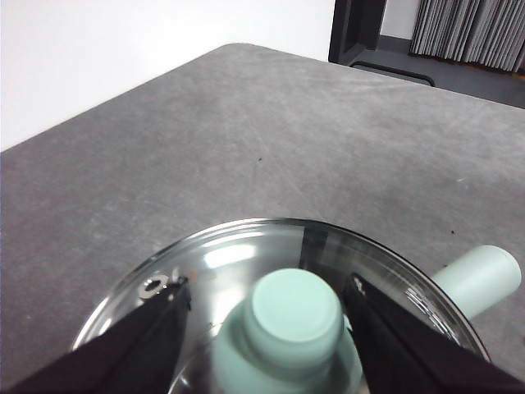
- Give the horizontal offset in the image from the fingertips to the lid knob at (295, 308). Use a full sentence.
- Measured sideways from the fingers, the position of the lid knob at (295, 308) is 0.7 centimeters to the right.
